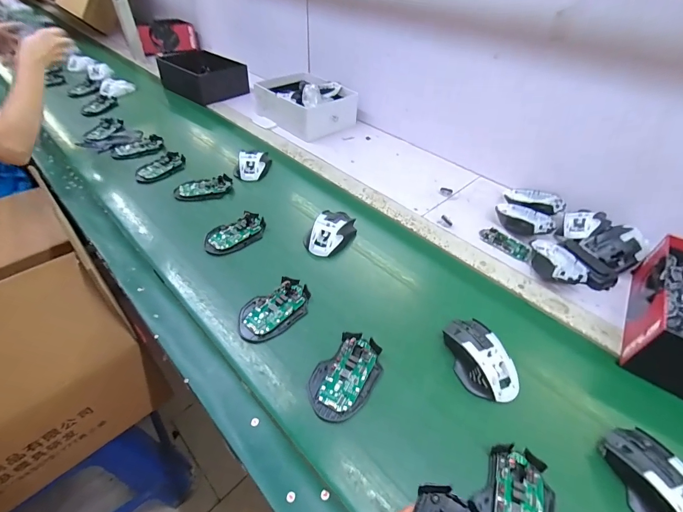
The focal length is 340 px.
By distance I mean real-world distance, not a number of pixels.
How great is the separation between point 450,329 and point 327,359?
177 mm

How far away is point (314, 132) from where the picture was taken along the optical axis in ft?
2.968

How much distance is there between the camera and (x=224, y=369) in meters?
0.441

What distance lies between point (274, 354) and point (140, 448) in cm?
76.5

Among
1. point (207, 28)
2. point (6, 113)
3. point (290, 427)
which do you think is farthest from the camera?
point (207, 28)

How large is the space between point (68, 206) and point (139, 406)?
414 millimetres

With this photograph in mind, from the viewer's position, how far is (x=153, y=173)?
745 mm

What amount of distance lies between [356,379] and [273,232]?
0.319 metres

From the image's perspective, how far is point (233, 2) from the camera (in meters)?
1.196

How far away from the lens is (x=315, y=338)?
0.477 metres

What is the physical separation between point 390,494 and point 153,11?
2.077m

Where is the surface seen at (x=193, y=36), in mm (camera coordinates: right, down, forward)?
(-625, -923, 1432)

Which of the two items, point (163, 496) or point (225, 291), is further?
point (163, 496)

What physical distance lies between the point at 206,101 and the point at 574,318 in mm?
1134

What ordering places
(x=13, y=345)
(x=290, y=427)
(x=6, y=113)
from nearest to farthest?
1. (x=290, y=427)
2. (x=13, y=345)
3. (x=6, y=113)

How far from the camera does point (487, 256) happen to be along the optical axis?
2.022 ft

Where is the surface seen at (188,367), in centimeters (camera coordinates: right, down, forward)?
(-19.6, 14.3, 43.5)

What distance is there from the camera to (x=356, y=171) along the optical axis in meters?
0.807

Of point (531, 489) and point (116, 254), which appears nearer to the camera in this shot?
point (531, 489)

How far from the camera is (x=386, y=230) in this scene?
2.164 ft

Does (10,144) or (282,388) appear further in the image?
(10,144)

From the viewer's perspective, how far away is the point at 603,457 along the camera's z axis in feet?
1.263

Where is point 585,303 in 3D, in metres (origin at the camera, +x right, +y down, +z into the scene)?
(0.392, 0.076, 0.546)
